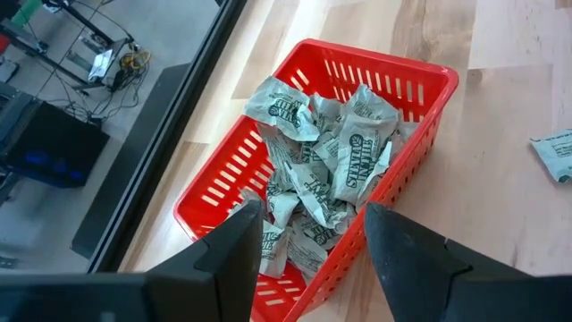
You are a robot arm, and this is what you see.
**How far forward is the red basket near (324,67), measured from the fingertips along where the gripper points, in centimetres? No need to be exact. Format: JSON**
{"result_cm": 12}

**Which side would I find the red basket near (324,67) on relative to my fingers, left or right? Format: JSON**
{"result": "right"}

